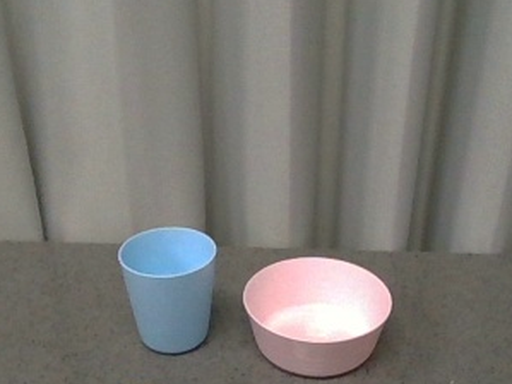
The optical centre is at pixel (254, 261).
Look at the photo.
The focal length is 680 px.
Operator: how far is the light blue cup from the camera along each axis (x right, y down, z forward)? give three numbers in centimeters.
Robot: -6.5, 4.8, 54.1
